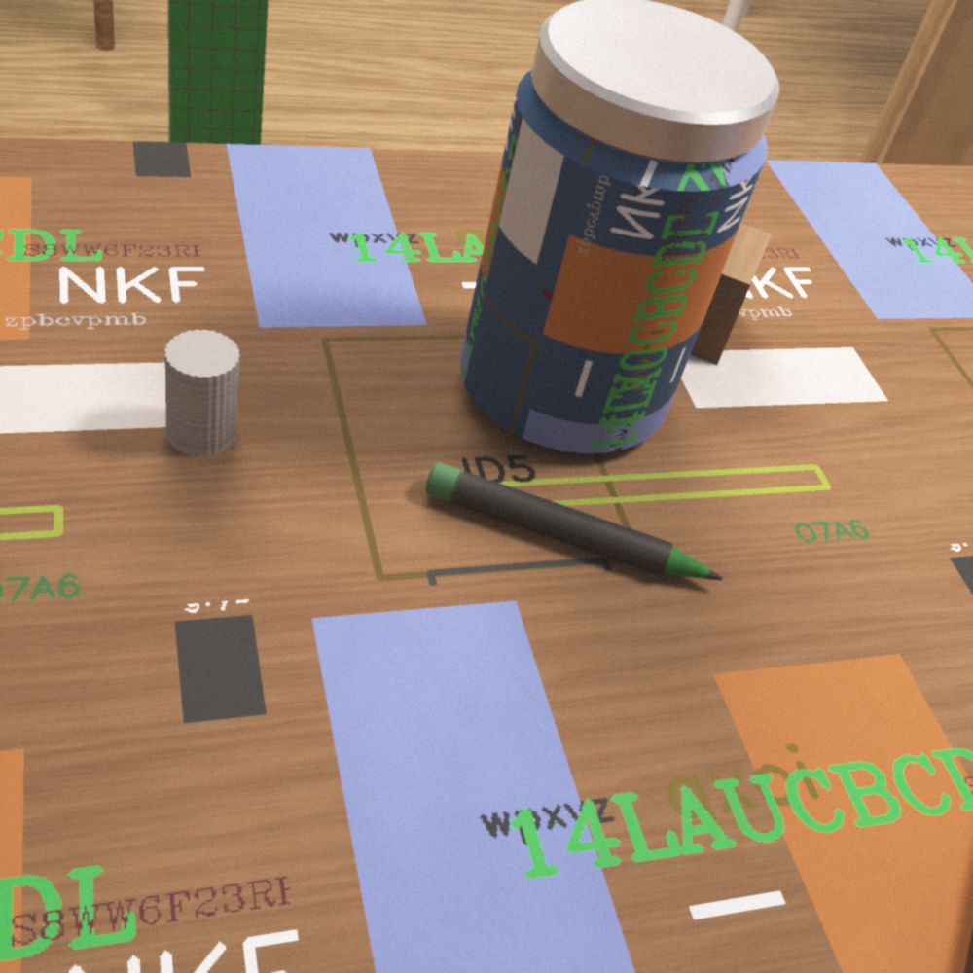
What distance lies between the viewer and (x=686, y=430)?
1.354 ft

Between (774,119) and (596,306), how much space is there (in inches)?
73.58

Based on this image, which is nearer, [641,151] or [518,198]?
[641,151]

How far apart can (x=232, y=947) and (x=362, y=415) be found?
17.6cm

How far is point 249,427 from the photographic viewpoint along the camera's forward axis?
14.80 inches

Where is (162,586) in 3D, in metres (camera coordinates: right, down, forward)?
(-0.088, 0.027, 0.328)

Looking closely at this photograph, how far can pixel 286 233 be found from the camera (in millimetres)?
450

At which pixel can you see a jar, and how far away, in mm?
(612, 220), 325 mm

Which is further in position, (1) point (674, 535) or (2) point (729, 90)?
(1) point (674, 535)

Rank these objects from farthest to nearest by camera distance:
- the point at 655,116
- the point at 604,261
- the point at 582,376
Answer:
1. the point at 582,376
2. the point at 604,261
3. the point at 655,116

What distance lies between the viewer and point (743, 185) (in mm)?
329

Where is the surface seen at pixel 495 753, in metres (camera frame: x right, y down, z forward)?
(0.002, 0.069, 0.310)

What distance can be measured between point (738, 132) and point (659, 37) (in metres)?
0.041

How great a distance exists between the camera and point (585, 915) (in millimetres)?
284

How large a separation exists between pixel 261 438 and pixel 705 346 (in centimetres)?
16.6

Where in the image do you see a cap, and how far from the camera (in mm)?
(201, 392), 345 mm

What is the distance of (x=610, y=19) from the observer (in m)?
0.336

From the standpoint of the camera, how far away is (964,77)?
1714 millimetres

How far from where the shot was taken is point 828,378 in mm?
448
